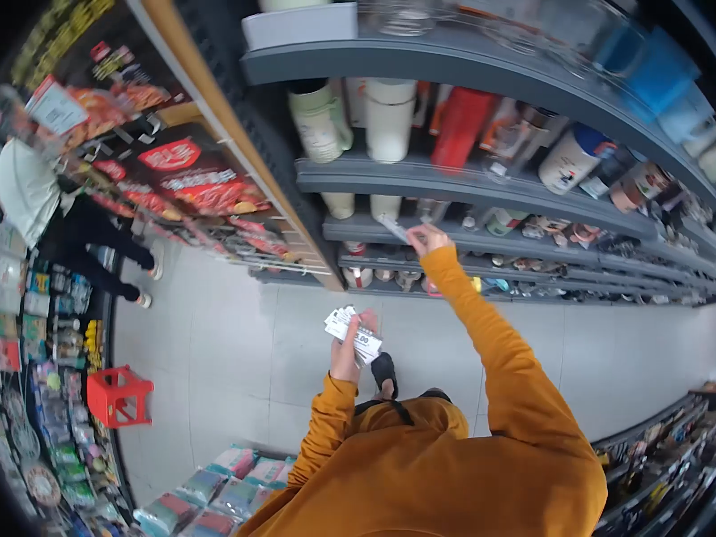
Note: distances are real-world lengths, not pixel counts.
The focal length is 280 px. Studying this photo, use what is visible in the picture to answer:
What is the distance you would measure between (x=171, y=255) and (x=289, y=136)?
1692 mm

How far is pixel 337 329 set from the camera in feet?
1.58

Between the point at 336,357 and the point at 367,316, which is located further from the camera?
the point at 367,316

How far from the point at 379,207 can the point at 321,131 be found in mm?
304

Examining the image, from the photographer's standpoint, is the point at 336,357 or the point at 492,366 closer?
the point at 492,366

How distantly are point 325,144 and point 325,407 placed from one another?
43.1 cm

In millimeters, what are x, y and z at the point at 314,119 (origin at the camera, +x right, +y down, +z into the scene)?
(-62, -208, 339)

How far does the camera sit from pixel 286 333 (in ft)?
4.97

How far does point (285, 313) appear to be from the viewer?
4.970ft

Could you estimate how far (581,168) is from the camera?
326 millimetres

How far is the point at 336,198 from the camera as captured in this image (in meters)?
0.62

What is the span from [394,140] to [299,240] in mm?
283

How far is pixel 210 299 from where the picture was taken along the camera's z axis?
1489 millimetres

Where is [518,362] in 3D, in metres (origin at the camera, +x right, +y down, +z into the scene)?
(0.242, 0.143, 0.347)

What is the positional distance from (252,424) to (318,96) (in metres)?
1.71

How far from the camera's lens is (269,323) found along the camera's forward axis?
4.967ft

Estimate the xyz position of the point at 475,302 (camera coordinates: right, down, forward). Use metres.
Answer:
(0.212, 0.061, 0.461)

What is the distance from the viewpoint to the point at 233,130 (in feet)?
0.83

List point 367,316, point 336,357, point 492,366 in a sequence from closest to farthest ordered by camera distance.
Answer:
point 492,366
point 336,357
point 367,316

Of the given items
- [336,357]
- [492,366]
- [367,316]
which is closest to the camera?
[492,366]

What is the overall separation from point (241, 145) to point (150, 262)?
71.38 inches

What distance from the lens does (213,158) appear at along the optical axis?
0.910ft
